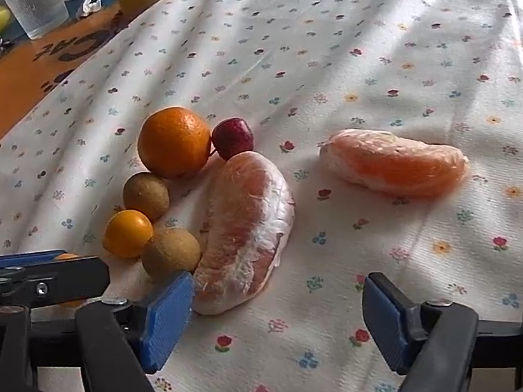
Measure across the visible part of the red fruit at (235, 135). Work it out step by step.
Actual span ~ 2.3 cm
Edges: (213, 145), (250, 130)
Span in the image = sqrt((250 - 213)**2 + (145 - 130)**2) = 40 px
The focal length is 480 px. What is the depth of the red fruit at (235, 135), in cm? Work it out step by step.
Distance from the camera = focal length * actual span / span in the image = 480 * 2.3 / 40 = 27.6 cm
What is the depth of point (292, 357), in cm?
17.6
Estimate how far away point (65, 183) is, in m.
0.29
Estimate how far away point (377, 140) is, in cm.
22.7
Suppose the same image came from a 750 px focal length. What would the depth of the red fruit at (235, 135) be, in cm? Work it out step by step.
Distance from the camera = focal length * actual span / span in the image = 750 * 2.3 / 40 = 43.1 cm
